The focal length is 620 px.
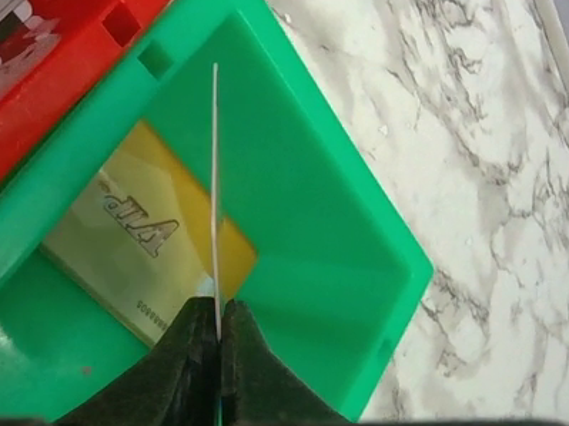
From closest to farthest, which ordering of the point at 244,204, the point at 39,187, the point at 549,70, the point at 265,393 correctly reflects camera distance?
the point at 265,393, the point at 39,187, the point at 244,204, the point at 549,70

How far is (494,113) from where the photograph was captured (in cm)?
39.0

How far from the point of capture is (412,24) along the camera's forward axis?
1.080 feet

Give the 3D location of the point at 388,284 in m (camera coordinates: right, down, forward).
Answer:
(0.032, 0.022, 0.196)

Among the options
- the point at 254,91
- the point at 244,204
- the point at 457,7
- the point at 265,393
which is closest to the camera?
the point at 265,393

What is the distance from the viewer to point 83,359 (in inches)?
7.79

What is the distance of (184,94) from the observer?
18.1cm

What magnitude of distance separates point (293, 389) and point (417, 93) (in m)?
0.269

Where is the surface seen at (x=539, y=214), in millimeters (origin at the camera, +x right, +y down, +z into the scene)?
(175, 1, 438)

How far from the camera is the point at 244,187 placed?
0.678ft

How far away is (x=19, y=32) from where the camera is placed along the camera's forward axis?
0.173m

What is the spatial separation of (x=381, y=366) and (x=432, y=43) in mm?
213

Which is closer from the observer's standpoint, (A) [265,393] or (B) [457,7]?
(A) [265,393]

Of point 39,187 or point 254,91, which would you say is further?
point 254,91

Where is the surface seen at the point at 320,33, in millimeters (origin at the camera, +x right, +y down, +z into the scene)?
(15, -80, 280)

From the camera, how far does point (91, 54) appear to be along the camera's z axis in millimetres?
121

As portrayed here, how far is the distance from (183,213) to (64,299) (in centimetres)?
5.1

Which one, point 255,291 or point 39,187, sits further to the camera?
point 255,291

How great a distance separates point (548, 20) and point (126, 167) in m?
0.351

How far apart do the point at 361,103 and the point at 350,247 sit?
11.9 centimetres

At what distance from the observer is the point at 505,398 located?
16.12 inches

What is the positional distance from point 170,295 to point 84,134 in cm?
10.5

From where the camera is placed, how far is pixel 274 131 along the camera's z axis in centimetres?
17.5
